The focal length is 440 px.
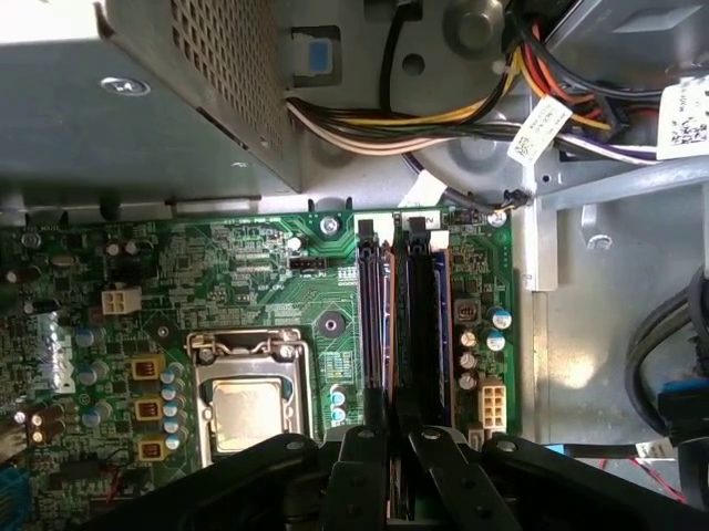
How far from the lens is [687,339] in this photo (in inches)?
8.11

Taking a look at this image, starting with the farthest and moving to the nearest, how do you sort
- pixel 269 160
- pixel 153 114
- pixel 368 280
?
pixel 368 280 > pixel 269 160 > pixel 153 114

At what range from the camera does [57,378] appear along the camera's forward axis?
0.645ft

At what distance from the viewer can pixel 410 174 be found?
197 millimetres

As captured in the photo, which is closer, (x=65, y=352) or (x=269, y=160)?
(x=269, y=160)

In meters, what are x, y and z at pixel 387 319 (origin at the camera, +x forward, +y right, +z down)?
(0.179, 0.013, 0.020)

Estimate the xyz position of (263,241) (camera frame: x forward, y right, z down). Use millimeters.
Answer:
(191, -40, -12)

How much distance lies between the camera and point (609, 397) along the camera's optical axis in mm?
210

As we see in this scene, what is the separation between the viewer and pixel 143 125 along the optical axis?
81mm

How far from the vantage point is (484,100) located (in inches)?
7.22

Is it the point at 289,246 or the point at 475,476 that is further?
the point at 289,246

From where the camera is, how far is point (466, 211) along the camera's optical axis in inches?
7.43

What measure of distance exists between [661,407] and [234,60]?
226 mm

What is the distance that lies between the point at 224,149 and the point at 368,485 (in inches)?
3.17

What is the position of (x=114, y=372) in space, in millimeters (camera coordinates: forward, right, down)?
(196, -109, 46)

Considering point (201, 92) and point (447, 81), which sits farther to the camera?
point (447, 81)

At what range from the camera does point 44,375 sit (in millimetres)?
197

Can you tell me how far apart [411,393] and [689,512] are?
0.09 meters

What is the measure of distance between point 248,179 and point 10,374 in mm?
151

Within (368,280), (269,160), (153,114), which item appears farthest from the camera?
(368,280)

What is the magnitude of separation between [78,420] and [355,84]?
19.8 centimetres

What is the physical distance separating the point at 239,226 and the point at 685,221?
207 mm

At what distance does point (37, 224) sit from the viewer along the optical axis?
0.19m
